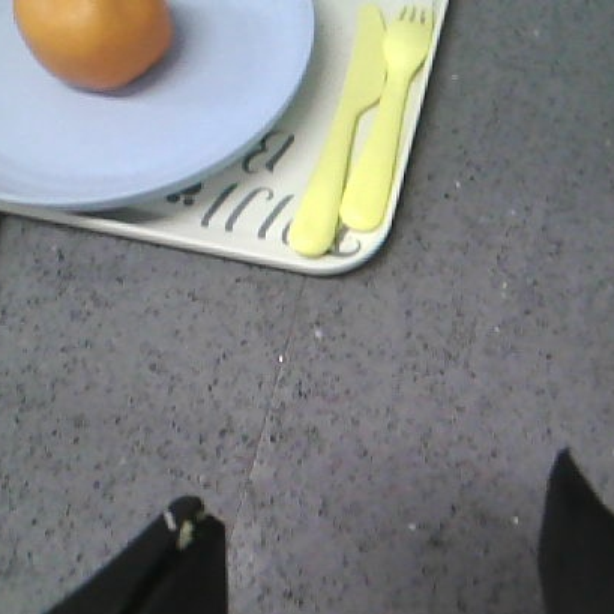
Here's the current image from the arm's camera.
- To get closer to the orange located at (95,44), which way should the gripper slide sideways in the camera's view, left or right?
- left
- Which side edge of the image, left or right, would the orange located at (95,44) reach if pushed sideways along the longest route out?
- right
- Scanning the photo from its left edge to its right, does the centre come after or before the plate located at (18,138)?
- after
